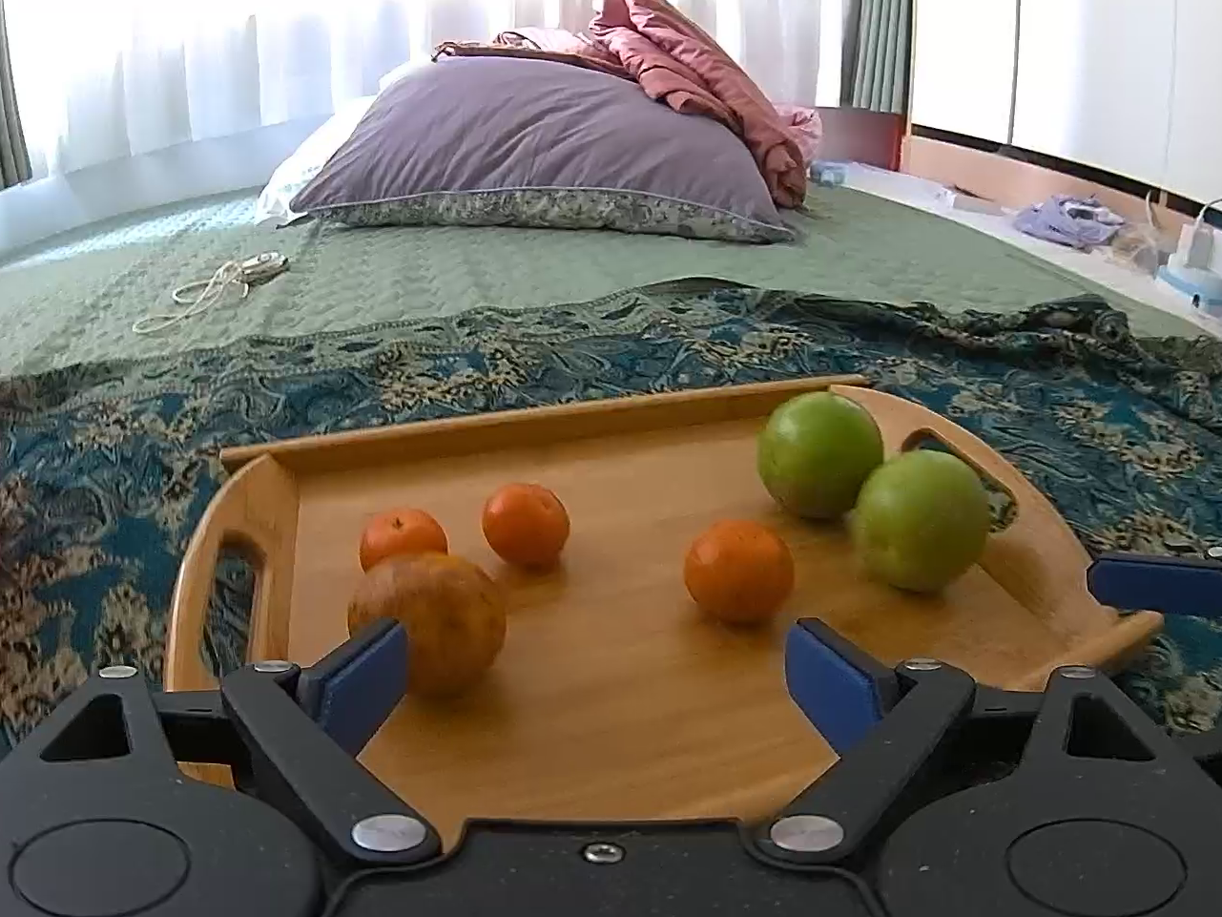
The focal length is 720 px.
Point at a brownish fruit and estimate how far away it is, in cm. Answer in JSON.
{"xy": [429, 622], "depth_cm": 20.1}
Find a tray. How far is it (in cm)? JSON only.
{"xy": [606, 741], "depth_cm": 21.3}
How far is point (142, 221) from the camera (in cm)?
115.9
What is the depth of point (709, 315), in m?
0.574
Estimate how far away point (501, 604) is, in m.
0.219
